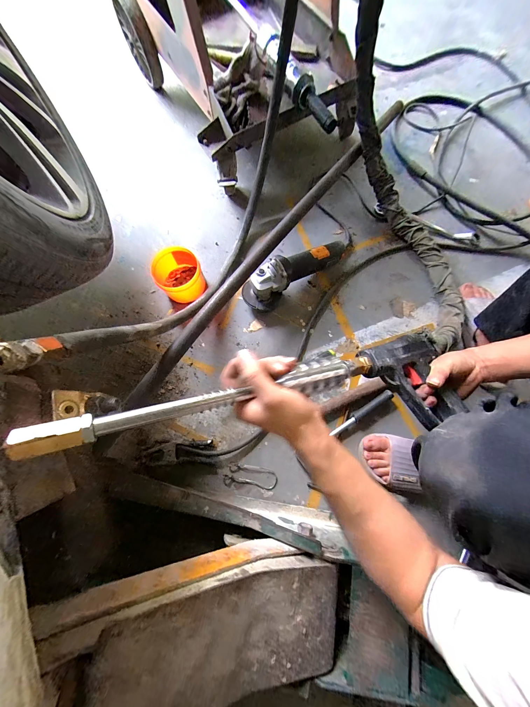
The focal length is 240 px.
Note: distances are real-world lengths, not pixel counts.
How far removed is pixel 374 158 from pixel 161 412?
2.267 ft

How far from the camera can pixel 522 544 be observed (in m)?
0.177

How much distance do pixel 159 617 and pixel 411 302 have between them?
2.333ft

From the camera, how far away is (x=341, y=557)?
364 mm

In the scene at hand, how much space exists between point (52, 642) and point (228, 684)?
0.210 meters

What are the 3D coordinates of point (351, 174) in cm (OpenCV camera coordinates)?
(23.5, -48.3, 64.5)

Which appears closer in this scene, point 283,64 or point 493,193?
point 283,64

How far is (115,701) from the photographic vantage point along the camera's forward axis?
223 mm

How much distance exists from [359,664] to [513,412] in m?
0.407

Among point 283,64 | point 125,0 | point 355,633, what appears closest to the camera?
point 355,633

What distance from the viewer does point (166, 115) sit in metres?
0.712

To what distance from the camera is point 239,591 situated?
30.9 centimetres

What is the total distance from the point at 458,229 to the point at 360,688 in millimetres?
905

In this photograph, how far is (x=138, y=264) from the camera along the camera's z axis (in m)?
0.624

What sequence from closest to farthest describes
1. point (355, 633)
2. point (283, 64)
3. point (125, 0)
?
point (355, 633), point (283, 64), point (125, 0)

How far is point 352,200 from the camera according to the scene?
632 millimetres

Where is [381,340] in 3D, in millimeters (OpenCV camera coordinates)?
(279, -32, 575)

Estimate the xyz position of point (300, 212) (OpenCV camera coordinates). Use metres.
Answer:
(0.075, -0.296, 0.502)

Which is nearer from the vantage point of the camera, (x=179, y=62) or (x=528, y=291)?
(x=528, y=291)

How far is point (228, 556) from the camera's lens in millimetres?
352

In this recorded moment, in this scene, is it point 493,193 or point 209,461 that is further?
point 493,193

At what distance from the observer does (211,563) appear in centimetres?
33.4

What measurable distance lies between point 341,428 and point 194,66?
2.675 ft
